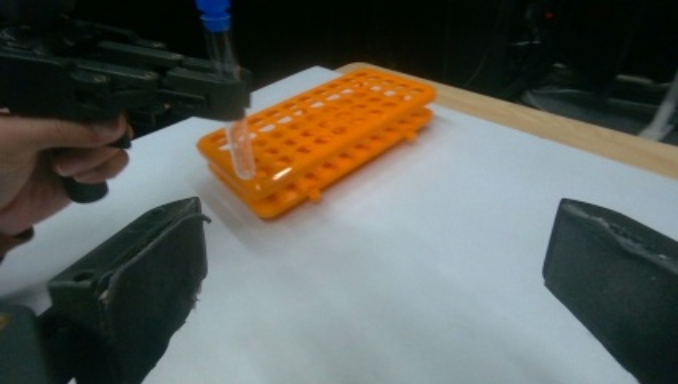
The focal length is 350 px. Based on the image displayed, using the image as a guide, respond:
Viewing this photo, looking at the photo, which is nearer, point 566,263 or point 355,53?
point 566,263

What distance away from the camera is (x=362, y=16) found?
1509 millimetres

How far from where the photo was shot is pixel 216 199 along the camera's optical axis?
35.5 cm

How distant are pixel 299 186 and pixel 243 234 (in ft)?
0.216

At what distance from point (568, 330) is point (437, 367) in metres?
0.085

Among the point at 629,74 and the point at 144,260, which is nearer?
the point at 144,260

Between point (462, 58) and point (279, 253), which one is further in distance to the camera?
point (462, 58)

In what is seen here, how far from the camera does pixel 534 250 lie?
0.855ft

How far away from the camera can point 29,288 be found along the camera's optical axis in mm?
290

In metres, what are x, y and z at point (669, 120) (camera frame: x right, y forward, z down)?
(1.244, 1.299, -0.265)

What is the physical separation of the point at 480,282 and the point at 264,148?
0.711 ft

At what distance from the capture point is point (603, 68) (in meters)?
1.388

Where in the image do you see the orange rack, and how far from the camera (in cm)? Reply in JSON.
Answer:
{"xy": [336, 128], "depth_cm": 34.3}

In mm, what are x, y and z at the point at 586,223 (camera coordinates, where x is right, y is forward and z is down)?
(53, 73, 7)

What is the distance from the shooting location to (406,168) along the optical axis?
358mm

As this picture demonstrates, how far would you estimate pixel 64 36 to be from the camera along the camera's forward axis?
189 millimetres

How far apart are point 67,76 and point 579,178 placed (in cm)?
38.3

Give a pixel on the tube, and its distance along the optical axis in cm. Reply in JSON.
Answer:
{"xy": [240, 152], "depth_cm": 21.5}

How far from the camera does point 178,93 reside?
0.182 metres
